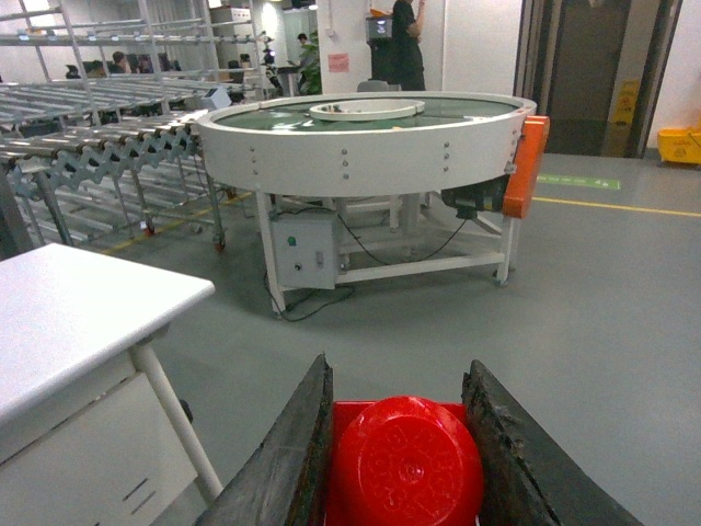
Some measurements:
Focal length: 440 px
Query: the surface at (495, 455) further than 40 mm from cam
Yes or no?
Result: Yes
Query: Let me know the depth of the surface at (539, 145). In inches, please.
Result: 71.2 in
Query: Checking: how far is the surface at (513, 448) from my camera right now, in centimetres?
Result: 7.2 cm
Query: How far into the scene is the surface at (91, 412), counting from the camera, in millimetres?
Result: 719 mm
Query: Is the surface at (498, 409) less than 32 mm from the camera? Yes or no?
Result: No
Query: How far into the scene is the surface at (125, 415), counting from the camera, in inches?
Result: 30.2 in
